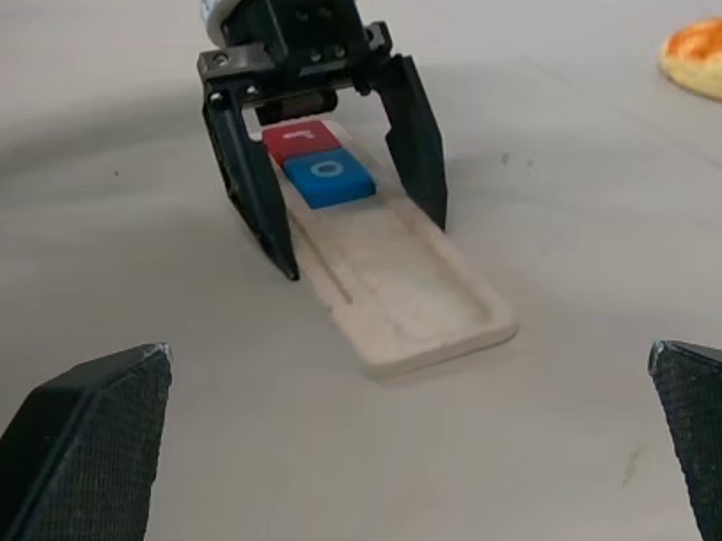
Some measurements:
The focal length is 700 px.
For this image, determine the depth of the spot at pixel (242, 123). No need to be exact. -> Its depth is about 27 centimetres.
Give me the depth of the spot at pixel (41, 137). No need to be exact. -> 34 centimetres, roughly.
Please report the distance between the lens and the spot at pixel (307, 245). No need to be exact. -> It's about 27 centimetres away.
